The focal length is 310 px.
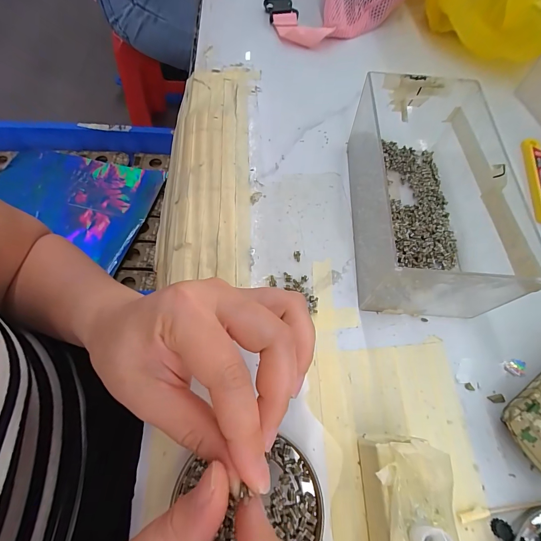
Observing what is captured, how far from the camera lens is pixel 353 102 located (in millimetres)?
338

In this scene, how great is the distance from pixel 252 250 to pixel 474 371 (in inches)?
7.10

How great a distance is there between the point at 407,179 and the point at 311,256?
0.401ft

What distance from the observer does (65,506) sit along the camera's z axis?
8.97 inches

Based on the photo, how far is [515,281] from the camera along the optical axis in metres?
0.172

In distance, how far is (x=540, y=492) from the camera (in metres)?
0.185

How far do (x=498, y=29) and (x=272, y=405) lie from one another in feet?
1.552

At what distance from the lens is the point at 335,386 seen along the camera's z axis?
20.8cm

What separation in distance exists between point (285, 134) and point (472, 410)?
276mm

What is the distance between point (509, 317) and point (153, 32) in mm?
965

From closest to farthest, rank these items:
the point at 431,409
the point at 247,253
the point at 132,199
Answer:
the point at 431,409
the point at 247,253
the point at 132,199

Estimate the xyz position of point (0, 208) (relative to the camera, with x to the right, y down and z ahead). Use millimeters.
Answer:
(-219, -50, 252)

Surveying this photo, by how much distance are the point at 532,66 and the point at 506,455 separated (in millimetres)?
395

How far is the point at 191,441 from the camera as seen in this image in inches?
5.20

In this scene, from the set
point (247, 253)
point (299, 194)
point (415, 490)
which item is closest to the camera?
point (415, 490)

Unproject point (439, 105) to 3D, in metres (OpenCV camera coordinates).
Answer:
(0.144, -0.141, 0.265)

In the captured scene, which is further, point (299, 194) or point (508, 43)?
point (508, 43)

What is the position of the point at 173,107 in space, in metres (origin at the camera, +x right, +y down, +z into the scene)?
(-0.428, -0.720, 1.366)

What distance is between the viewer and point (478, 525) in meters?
0.177

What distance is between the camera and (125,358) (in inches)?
5.72

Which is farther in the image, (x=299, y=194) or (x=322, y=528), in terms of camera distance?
(x=299, y=194)

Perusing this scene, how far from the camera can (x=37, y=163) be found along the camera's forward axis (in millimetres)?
635

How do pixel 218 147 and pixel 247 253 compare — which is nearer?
pixel 247 253
